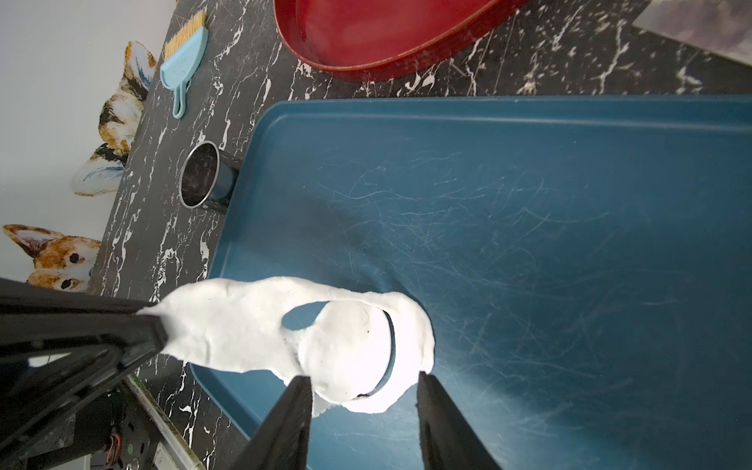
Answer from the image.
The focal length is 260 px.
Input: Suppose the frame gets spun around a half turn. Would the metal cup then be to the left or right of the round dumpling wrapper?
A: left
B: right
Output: B
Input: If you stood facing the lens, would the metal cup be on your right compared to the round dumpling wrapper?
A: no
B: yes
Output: B
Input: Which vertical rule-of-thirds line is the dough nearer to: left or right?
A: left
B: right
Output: A
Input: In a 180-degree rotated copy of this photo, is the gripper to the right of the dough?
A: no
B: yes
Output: A
